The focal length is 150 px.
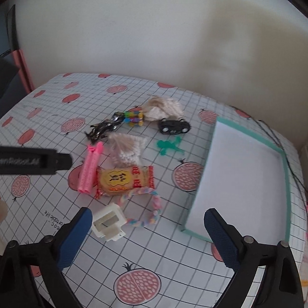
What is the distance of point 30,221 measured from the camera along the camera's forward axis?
0.621 ft

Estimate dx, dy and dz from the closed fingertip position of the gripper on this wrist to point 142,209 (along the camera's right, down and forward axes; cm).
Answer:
(-1.4, 4.7, 11.0)

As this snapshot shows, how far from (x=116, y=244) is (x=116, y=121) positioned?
260 mm

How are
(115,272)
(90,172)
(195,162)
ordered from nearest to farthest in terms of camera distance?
(115,272)
(90,172)
(195,162)

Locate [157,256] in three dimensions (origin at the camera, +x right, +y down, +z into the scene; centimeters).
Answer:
(0.8, 16.2, 19.0)

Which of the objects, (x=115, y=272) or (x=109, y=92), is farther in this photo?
(x=109, y=92)

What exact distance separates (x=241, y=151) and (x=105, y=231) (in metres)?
0.358

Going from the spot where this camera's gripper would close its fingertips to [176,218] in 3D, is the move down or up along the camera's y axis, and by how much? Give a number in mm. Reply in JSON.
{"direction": "down", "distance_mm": 62}

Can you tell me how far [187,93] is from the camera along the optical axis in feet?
1.625

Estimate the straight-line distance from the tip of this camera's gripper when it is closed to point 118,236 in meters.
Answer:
0.117

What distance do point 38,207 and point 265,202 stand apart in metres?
0.491

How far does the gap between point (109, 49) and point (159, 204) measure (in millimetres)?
643

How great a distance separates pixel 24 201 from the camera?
0.694ft

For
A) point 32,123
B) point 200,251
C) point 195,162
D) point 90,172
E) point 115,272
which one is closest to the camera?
point 115,272

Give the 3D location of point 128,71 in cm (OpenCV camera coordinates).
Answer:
(-10.8, -36.7, 56.2)

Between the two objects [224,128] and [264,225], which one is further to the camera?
[224,128]

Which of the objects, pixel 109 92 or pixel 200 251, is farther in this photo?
pixel 109 92

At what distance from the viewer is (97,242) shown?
19.3 cm

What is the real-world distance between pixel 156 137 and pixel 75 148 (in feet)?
0.641

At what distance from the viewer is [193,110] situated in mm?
428

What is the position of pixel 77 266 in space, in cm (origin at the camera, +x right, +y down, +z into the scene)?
(-12.3, 18.2, 16.1)

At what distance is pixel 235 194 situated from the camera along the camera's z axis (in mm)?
257

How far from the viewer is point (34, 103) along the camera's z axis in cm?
44.9

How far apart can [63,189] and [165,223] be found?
0.685ft

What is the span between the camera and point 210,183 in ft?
0.887

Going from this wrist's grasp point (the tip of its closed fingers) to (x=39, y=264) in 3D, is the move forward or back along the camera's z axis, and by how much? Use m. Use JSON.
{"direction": "back", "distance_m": 0.090}

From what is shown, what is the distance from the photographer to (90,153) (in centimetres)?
27.1
